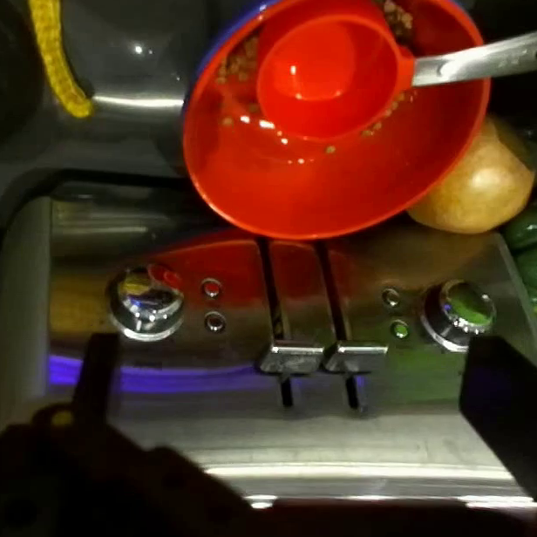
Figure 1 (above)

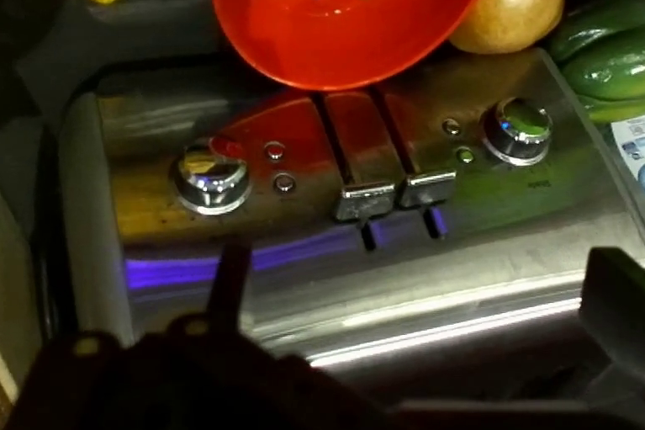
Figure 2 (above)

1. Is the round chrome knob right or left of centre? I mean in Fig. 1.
left
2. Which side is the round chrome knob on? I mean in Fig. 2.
right
